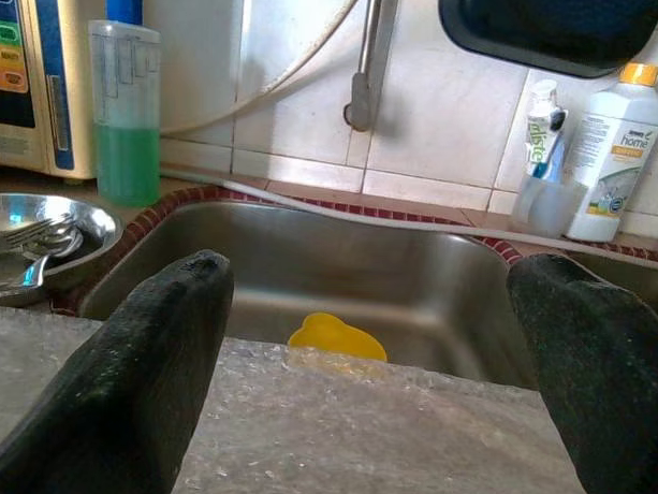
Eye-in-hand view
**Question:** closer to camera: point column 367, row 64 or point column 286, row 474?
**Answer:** Between point column 286, row 474 and point column 367, row 64, the nearer to the camera turns out to be point column 286, row 474.

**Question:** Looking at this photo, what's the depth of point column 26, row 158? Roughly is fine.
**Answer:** The scene depth at point column 26, row 158 is 43 centimetres.

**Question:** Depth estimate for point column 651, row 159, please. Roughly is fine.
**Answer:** The camera sees point column 651, row 159 at a depth of 61 centimetres.

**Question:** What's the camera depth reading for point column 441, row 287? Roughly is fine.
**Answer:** The depth of point column 441, row 287 is 57 centimetres.

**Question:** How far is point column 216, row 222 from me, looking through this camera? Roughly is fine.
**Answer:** Seen from the camera, point column 216, row 222 lies at a depth of 54 centimetres.

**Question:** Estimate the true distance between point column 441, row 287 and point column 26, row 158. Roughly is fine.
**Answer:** The vector from point column 441, row 287 to point column 26, row 158 has a length of 50 centimetres.

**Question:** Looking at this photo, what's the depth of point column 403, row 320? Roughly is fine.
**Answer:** Along the camera's viewing axis, point column 403, row 320 is 59 centimetres out.

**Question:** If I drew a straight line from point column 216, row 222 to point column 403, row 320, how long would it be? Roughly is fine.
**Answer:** The direct distance between point column 216, row 222 and point column 403, row 320 works out to 28 centimetres.

